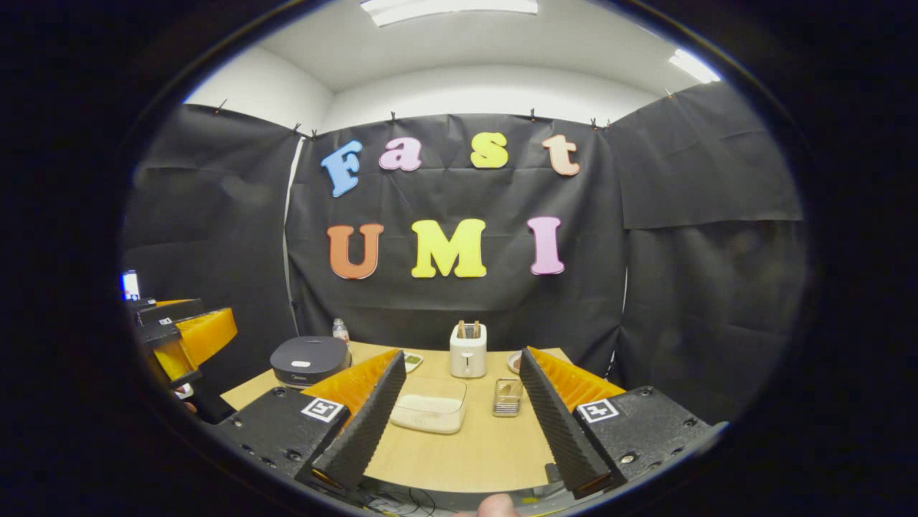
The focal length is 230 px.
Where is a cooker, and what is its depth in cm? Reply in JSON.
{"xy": [309, 360], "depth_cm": 44.6}
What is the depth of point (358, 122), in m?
1.120
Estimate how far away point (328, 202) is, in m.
1.085
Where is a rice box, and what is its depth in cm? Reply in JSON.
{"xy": [431, 413], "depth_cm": 44.2}
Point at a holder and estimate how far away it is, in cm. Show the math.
Pixel: (468, 351)
Edges: (449, 349), (486, 350)
Size in the image = sqrt((486 - 449)^2 + (350 - 349)^2) = 37 px
Actual size ≈ 12.4 cm
Depth = focal length * actual size / size in the image = 230 * 12.4 / 37 = 77.1 cm
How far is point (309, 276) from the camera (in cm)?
103.7
